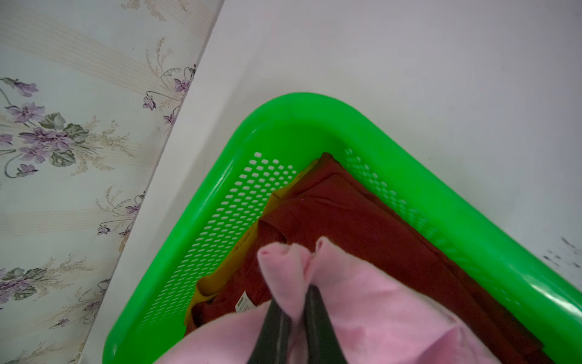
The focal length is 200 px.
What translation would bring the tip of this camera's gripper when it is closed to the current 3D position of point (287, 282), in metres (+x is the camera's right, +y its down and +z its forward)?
(-0.003, -0.012, -0.012)

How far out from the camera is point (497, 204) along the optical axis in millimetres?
168

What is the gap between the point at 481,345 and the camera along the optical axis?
12.3 centimetres

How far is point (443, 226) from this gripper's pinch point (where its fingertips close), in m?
0.083

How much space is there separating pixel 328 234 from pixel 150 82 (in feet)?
1.066

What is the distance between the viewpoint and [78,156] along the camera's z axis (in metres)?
0.282

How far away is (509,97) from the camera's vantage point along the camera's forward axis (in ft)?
0.542

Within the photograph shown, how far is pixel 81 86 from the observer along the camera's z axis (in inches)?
9.78

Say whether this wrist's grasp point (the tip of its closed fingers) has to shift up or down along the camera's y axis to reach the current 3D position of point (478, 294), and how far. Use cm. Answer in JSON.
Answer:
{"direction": "down", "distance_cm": 2.1}

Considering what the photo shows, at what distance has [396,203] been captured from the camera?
0.501ft

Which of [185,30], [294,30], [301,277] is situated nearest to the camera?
[301,277]

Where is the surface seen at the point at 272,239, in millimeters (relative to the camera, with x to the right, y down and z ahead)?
(-19, 50, 189)

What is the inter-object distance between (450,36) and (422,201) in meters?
0.165

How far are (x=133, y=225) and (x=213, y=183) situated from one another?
0.306 meters

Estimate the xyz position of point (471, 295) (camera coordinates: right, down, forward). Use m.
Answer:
(0.120, 0.072, 0.137)

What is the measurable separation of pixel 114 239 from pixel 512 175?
57.0 cm

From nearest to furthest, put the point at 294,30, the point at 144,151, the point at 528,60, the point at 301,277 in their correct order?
the point at 301,277 → the point at 528,60 → the point at 294,30 → the point at 144,151

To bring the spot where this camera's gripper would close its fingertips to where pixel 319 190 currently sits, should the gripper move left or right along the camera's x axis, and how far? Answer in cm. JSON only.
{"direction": "right", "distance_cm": 2.4}

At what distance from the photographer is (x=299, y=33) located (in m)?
0.236

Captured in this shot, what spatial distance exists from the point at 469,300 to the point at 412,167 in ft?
0.327

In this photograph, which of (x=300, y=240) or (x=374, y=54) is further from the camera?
(x=374, y=54)

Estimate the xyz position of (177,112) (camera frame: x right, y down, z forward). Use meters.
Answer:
(-0.198, -0.109, 0.349)

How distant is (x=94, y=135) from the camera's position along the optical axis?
28.3 centimetres

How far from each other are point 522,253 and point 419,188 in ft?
0.167

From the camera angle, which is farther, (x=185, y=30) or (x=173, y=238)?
(x=185, y=30)

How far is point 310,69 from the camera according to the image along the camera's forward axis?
23.1 cm

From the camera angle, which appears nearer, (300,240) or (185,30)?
(300,240)
